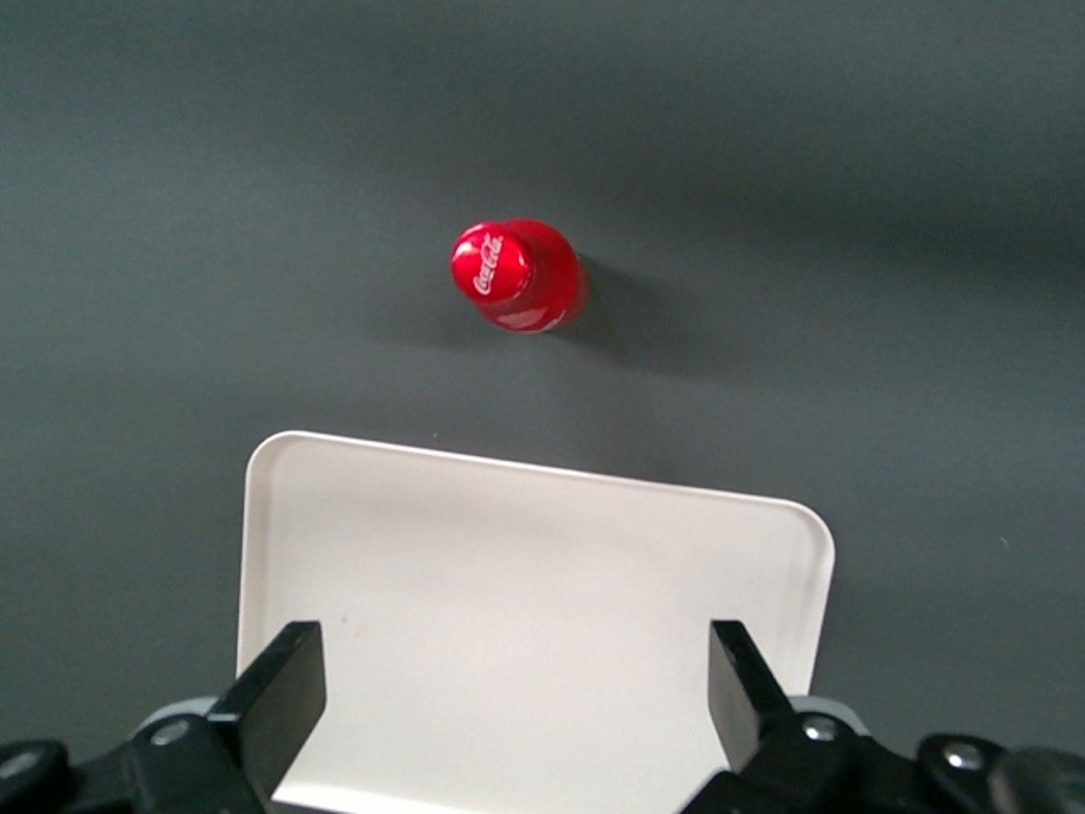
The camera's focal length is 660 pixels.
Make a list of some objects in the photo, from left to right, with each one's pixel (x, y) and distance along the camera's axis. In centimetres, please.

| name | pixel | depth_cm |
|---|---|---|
| white rectangular tray | [504, 638] | 43.9 |
| red Coca-Cola bottle | [523, 275] | 22.8 |

